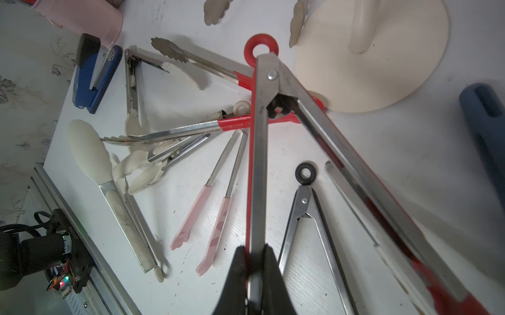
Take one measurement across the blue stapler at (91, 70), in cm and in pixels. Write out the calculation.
True size ≈ 13.4 cm
Edges: (77, 106), (101, 46)
Apparent size = √((101 − 77)² + (106 − 46)²) = 65 px
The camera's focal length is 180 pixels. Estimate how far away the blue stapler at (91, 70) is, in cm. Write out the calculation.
Depth = focal length × true size / apparent size = 180 × 13.4 / 65 = 37.1 cm
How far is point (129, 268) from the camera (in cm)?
31.1
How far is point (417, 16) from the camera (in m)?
0.17
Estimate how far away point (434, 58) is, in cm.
16.4
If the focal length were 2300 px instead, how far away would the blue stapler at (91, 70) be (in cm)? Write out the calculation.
Depth = focal length × true size / apparent size = 2300 × 13.4 / 65 = 474.2 cm
